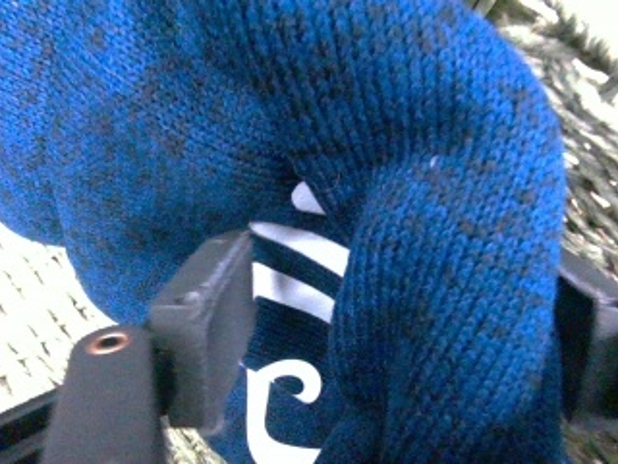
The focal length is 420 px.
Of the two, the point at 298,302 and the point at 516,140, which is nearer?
the point at 516,140

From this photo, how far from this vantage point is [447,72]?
69mm

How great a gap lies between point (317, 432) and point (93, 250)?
0.277ft

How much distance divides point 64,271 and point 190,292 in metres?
0.142

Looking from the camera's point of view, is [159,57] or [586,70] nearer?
[586,70]

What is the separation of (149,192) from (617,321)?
10.0cm

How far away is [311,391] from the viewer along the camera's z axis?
126 millimetres

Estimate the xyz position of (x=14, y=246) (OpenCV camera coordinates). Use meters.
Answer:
(-0.127, 0.006, 0.189)

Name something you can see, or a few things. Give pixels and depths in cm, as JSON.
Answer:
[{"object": "blue knit", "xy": [337, 145], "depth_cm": 8.1}]

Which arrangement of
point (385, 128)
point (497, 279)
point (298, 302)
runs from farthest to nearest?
point (298, 302)
point (385, 128)
point (497, 279)

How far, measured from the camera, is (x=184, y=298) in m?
0.070

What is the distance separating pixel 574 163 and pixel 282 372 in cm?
8.9

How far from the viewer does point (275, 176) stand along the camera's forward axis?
0.097m

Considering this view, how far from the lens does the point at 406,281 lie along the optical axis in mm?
61

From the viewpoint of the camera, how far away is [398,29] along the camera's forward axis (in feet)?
0.228

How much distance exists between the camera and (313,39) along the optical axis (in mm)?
73

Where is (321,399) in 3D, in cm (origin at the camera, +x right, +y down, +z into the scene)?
(0.4, 4.9, 12.2)

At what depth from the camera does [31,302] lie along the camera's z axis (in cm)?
18.5
